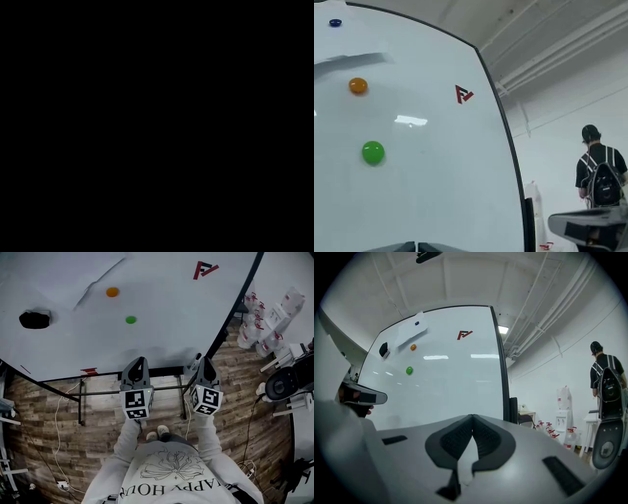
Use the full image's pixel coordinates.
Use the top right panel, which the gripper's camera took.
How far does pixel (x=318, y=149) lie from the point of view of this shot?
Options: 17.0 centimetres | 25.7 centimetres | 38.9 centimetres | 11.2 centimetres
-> 11.2 centimetres
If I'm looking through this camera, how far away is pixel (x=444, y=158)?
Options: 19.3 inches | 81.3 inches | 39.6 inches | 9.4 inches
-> 9.4 inches
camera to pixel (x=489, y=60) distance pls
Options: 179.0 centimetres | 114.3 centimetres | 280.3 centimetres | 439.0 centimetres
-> 280.3 centimetres
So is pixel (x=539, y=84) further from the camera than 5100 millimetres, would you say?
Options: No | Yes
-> No
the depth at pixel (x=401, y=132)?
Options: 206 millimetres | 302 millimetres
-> 206 millimetres
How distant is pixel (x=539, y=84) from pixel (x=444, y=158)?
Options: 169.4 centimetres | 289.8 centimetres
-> 289.8 centimetres
